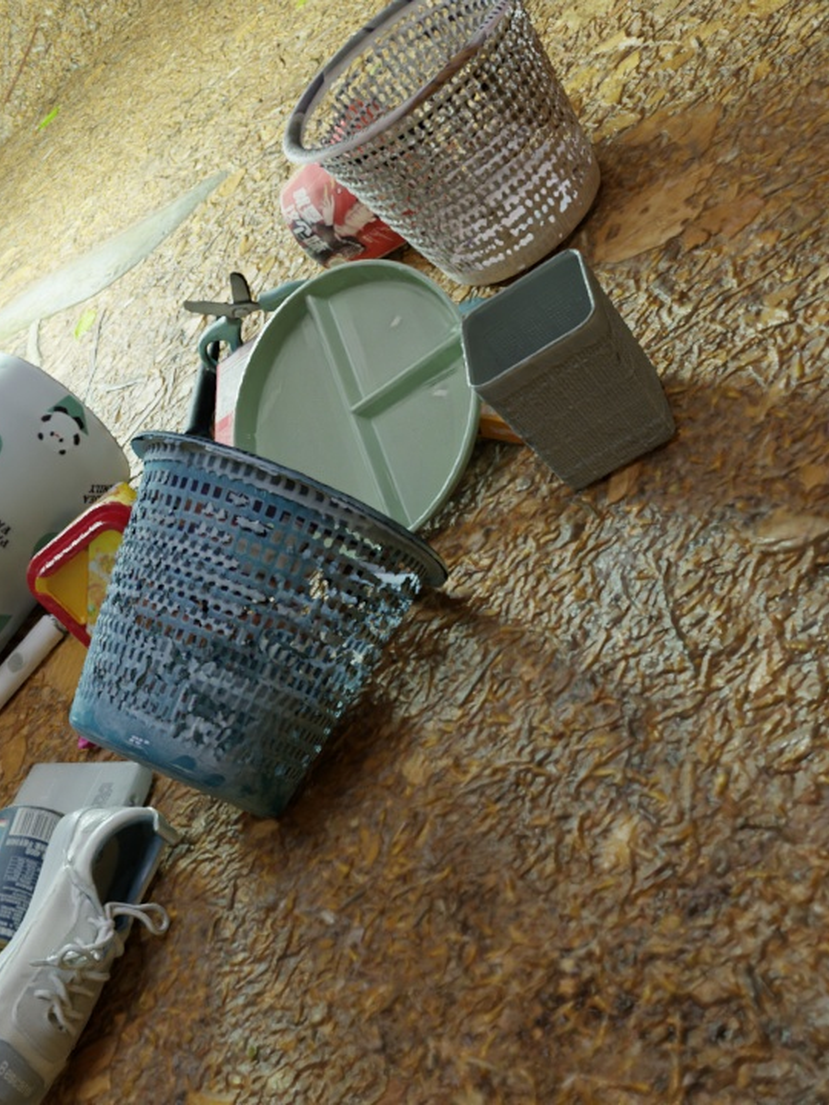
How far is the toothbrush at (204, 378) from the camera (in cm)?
141.2
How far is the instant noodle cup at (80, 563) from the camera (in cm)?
120.2
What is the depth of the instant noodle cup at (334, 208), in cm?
130.6
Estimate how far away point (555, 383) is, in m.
0.856
